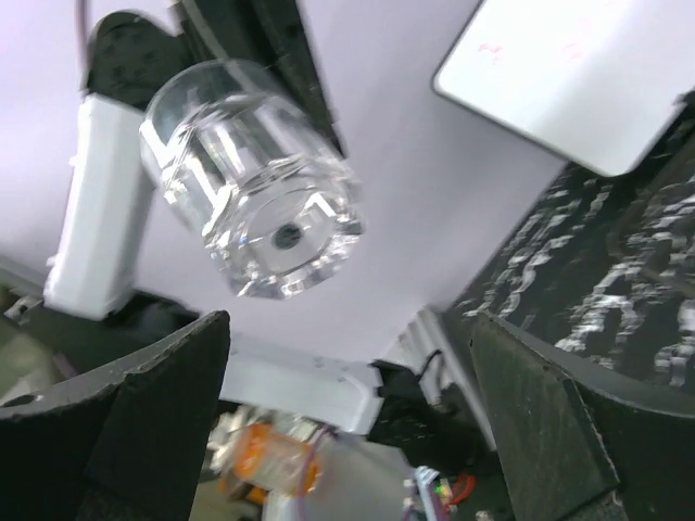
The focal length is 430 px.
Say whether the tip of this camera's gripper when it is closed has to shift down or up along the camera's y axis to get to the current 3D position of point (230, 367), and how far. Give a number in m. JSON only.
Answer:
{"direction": "down", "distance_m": 0.078}

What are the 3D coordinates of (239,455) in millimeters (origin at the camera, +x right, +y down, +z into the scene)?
(-199, 337, 748)

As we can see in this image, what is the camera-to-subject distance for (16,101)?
588 mm

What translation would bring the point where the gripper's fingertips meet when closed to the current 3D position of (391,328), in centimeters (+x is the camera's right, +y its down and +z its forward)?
(7.5, 9.7, 63.9)

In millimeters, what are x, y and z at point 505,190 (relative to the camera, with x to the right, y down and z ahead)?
(248, -121, 685)

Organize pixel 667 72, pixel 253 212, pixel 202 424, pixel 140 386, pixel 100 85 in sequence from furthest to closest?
pixel 667 72 > pixel 100 85 > pixel 253 212 > pixel 202 424 > pixel 140 386

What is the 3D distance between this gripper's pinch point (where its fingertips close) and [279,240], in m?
0.042

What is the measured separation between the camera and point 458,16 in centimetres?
60.0

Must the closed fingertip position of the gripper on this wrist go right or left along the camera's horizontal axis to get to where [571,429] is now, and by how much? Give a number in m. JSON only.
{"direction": "right", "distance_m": 0.044}

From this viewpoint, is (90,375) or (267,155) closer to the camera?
(90,375)

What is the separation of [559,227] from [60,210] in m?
0.732

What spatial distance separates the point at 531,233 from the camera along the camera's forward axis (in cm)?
61.2

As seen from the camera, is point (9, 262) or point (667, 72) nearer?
point (667, 72)

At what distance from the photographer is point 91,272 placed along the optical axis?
0.353 metres

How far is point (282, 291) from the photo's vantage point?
0.183 meters

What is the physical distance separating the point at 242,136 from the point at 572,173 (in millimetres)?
569

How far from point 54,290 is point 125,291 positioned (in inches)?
2.09

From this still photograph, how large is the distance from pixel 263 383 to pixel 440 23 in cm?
54.1

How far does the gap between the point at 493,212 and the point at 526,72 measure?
0.739 feet

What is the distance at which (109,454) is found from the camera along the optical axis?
77 millimetres

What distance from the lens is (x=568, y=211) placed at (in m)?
0.566

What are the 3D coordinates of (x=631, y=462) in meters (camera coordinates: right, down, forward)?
(0.042, 0.030, 0.064)

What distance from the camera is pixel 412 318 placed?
30.82 inches

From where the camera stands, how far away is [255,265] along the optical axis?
16.6 centimetres

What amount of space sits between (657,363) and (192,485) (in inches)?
15.54

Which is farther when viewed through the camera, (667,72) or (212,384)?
(667,72)

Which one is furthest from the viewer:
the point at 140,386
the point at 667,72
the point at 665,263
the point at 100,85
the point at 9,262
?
the point at 9,262
